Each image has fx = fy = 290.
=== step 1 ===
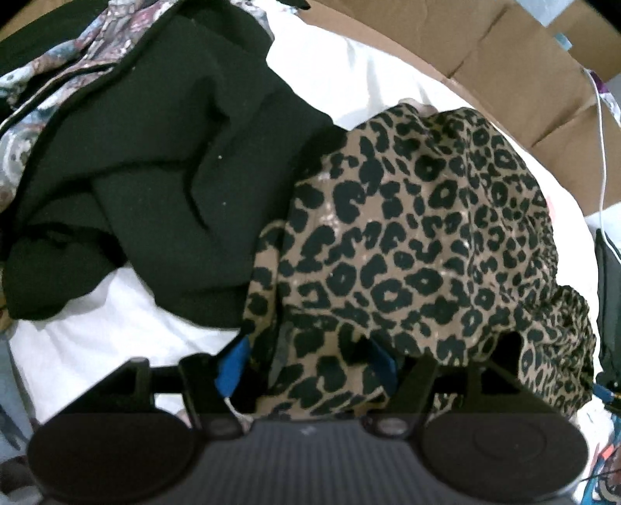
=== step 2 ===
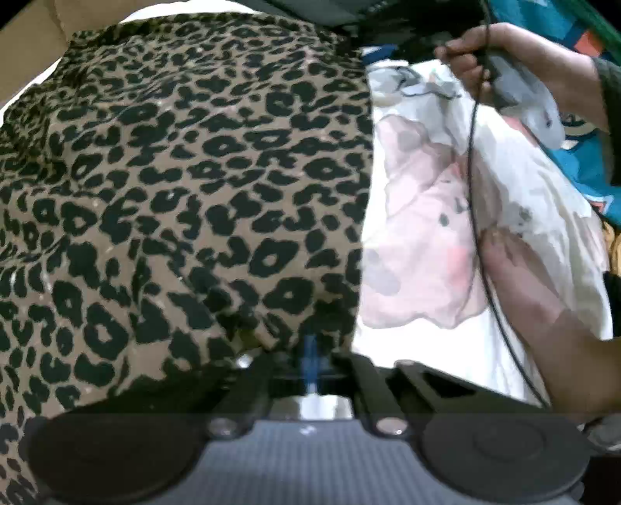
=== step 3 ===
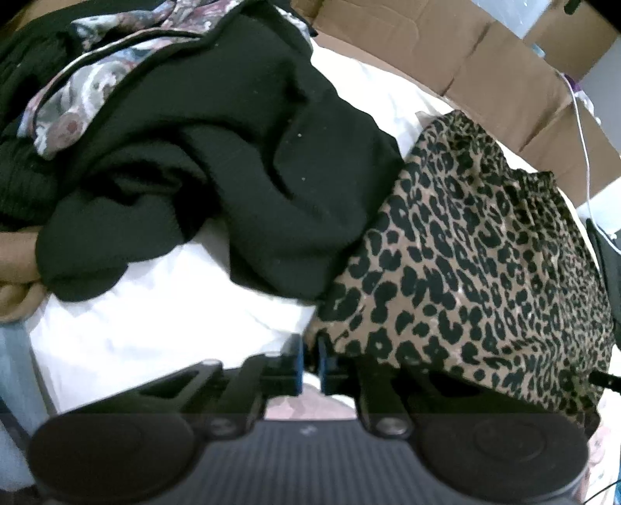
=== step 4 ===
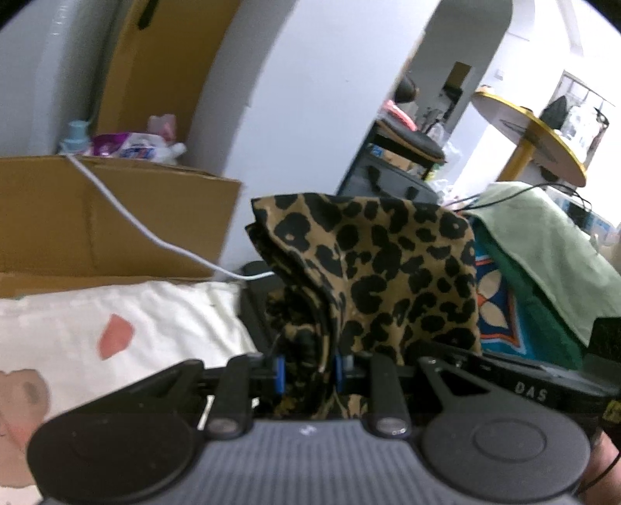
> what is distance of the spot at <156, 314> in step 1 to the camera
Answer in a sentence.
The depth of the spot at <156, 314> in step 1 is 15.8 centimetres.
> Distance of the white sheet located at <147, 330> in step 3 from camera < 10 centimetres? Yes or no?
No
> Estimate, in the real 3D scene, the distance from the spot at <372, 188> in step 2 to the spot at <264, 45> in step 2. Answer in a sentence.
The straight-line distance between the spot at <372, 188> in step 2 and the spot at <264, 45> in step 2 is 20.9 centimetres.
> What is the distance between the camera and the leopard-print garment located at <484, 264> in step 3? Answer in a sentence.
The range from the camera to the leopard-print garment located at <484, 264> in step 3 is 23.4 centimetres.
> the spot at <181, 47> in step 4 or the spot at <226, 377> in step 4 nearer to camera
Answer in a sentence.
Weighing the spot at <181, 47> in step 4 against the spot at <226, 377> in step 4 for camera distance, the nearer is the spot at <226, 377> in step 4.
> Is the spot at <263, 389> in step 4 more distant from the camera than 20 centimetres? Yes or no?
No
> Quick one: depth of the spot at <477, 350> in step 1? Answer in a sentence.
The z-distance from the camera to the spot at <477, 350> in step 1 is 22.2 centimetres.
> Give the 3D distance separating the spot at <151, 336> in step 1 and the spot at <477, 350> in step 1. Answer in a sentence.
A string stretched from the spot at <151, 336> in step 1 to the spot at <477, 350> in step 1 would measure 26.0 centimetres.
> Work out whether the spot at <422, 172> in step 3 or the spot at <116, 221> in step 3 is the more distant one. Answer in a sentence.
For the spot at <422, 172> in step 3 versus the spot at <116, 221> in step 3, the deeper object is the spot at <422, 172> in step 3.
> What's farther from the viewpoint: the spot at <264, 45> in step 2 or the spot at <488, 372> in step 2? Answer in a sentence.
Between the spot at <488, 372> in step 2 and the spot at <264, 45> in step 2, the one that lies farther from the camera is the spot at <264, 45> in step 2.
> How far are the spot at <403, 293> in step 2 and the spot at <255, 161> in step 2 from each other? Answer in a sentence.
The direct distance between the spot at <403, 293> in step 2 and the spot at <255, 161> in step 2 works out to 13.0 centimetres.
